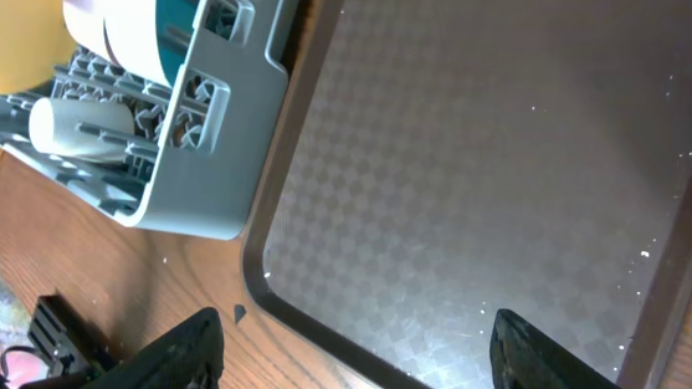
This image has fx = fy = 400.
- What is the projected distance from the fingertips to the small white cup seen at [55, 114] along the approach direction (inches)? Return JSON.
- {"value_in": 13.0}
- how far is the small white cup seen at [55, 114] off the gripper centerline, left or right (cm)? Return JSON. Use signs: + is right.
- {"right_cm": -30.4}
